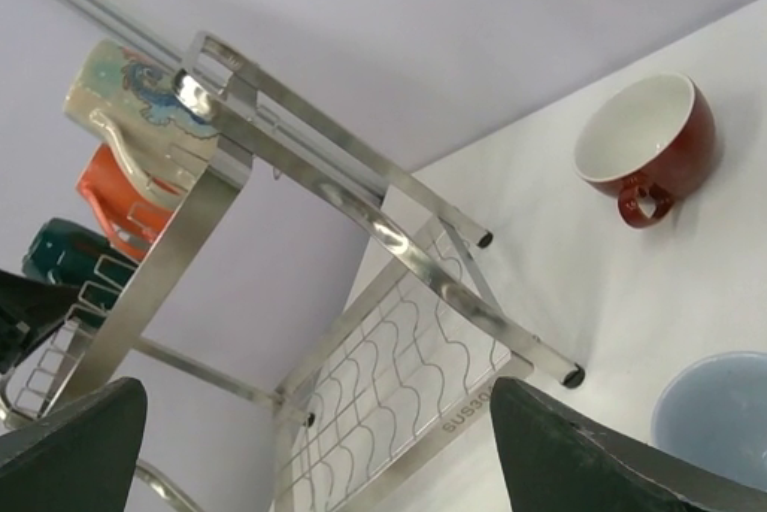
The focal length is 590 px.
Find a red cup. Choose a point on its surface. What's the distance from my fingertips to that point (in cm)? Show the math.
Where the fingertips would meet: pixel (316, 387), depth ≈ 14.9 cm
Red cup: pixel (648, 127), depth ≈ 53.6 cm
Forward = object depth − fingertip depth = 53.6 − 14.9 = 38.7 cm
Right of the fingertips ≈ 29.7 cm
Down from the fingertips ≈ -18.7 cm
Straight-line distance = √(forward² + right² + down²) = √(38.7² + 29.7² + (-18.7)²) = 52.2 cm
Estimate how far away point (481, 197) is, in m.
0.80
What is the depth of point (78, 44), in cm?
87.2
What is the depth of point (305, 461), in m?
0.77
